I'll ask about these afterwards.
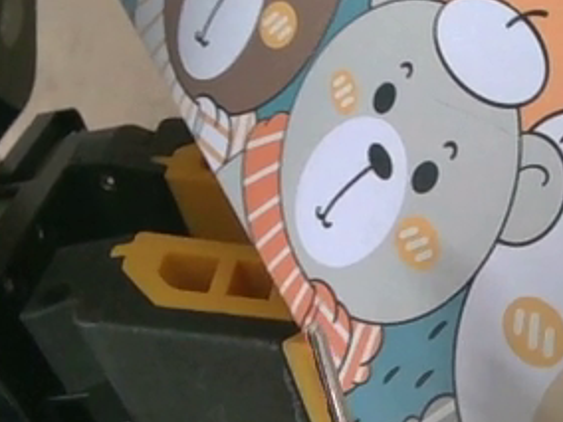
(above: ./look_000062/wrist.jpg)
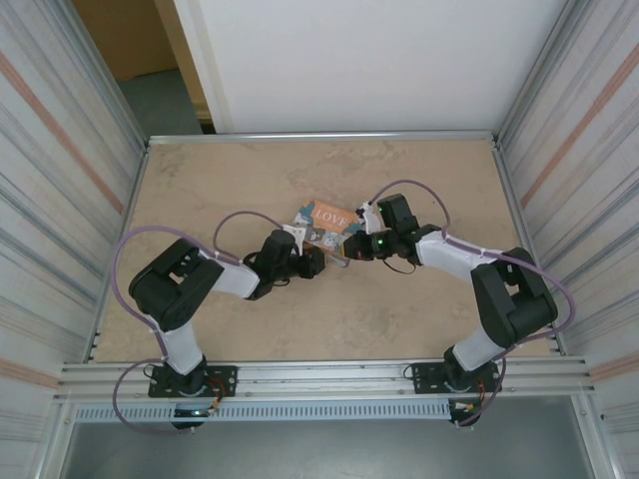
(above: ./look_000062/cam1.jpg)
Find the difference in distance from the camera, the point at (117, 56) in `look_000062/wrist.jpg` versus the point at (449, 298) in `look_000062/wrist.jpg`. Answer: 22.8 centimetres
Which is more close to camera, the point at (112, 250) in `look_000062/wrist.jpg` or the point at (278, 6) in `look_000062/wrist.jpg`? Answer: the point at (278, 6) in `look_000062/wrist.jpg`
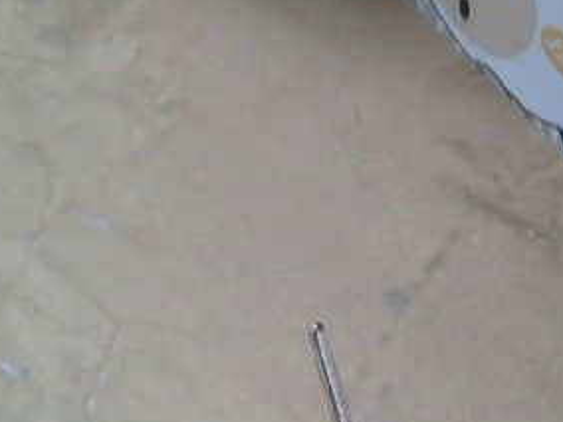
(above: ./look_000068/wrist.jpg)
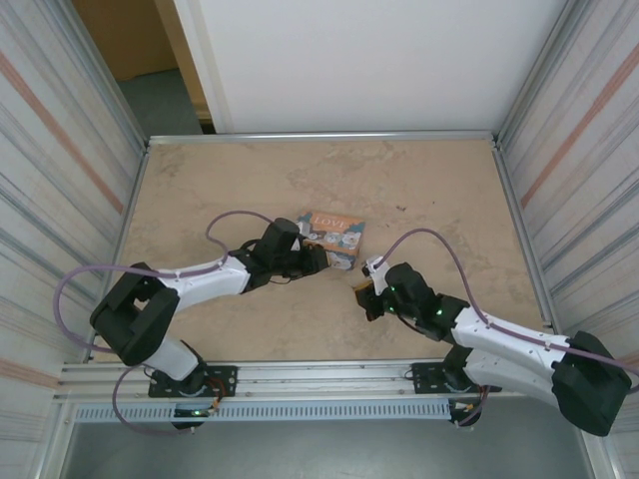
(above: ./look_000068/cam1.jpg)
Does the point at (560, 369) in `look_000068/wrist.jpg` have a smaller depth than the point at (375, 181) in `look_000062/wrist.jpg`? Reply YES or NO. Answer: NO
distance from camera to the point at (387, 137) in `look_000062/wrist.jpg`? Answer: 10.4 centimetres
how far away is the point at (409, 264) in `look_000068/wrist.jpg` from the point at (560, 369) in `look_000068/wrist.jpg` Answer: 4.5 centimetres
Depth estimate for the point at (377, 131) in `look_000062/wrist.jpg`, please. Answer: 10.5 centimetres
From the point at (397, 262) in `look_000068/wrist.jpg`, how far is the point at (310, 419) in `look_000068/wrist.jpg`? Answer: 4.3 centimetres
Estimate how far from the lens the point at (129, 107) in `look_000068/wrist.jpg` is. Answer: 25.0 centimetres
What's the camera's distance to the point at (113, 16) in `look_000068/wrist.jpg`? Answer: 27.2 centimetres
